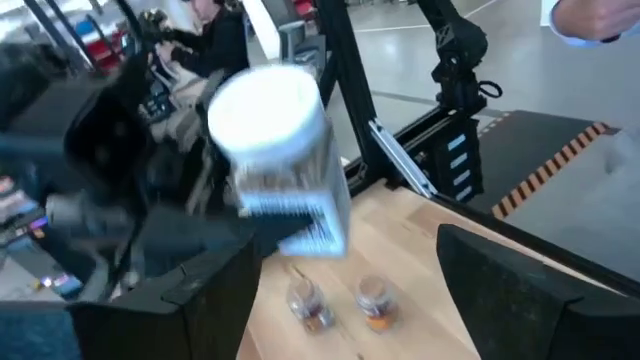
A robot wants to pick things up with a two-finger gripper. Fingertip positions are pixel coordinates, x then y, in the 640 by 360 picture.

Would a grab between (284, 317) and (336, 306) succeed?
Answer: Yes

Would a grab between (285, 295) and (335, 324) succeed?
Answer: Yes

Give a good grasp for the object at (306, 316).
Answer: [[277, 316], [344, 296]]

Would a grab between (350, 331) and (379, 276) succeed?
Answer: Yes

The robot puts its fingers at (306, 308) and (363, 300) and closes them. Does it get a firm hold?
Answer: No

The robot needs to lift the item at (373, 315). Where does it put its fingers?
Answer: [[353, 315], [402, 294]]

